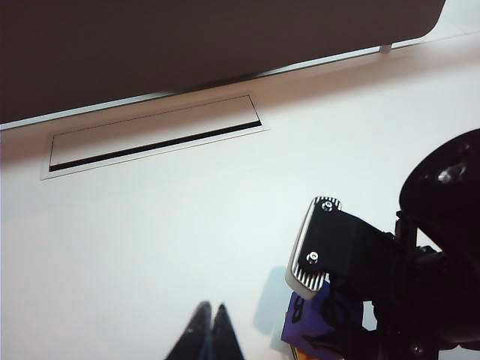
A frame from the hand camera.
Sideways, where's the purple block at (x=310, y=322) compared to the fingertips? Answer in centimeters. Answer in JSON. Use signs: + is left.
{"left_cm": -6.6}
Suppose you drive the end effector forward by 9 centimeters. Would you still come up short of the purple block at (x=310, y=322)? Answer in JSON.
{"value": true}
